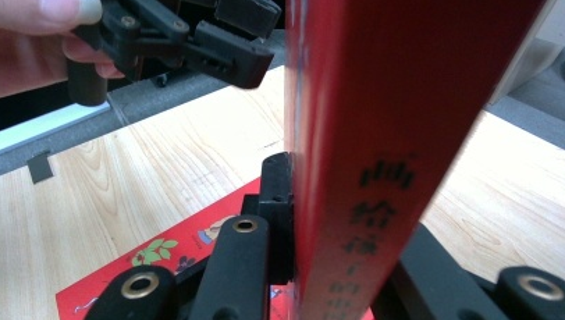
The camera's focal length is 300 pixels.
How far does the camera sit from the spot at pixel (512,160)? (in cm) Answer in JSON.

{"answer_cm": 35.7}

The spot at pixel (420,253) and the spot at pixel (209,198): which one is nearer to the camera? Answer in JSON.

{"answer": "spot at pixel (420,253)"}

Which of the two, the spot at pixel (78,226) or the spot at pixel (102,157), is further from the camera? Answer in JSON.

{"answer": "spot at pixel (102,157)"}

how far apart the spot at pixel (157,10) and the spot at pixel (512,160)
(in cm) Answer in JSON.

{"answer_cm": 40.2}

Checking: how far is the spot at pixel (471,242) from the spot at pixel (102,157)? (in cm) Answer in JSON.

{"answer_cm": 41.6}

